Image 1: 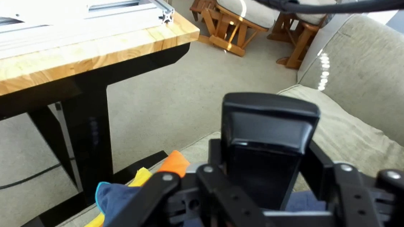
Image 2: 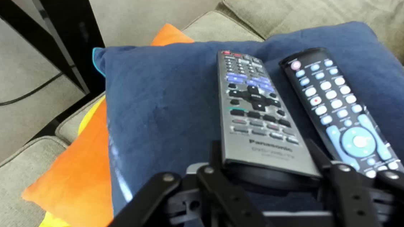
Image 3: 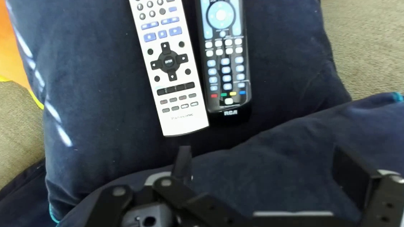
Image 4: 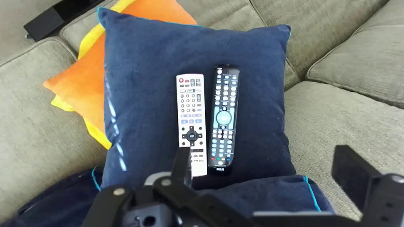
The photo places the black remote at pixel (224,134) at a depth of 48cm.
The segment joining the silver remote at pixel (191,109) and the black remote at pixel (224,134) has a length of 8cm.
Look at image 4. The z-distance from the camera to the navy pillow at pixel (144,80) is 51cm.
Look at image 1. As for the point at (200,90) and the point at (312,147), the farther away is the point at (200,90).
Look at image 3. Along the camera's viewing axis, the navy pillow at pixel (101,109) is 29cm out.
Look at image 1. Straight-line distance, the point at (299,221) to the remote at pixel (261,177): 6cm.
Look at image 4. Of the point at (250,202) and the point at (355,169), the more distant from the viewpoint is the point at (250,202).
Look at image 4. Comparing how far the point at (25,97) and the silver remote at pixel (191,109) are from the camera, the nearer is the silver remote at pixel (191,109).
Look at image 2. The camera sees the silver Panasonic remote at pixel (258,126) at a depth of 16cm.
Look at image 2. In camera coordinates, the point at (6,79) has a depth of 108cm.
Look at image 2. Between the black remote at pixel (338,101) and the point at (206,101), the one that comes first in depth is the black remote at pixel (338,101).
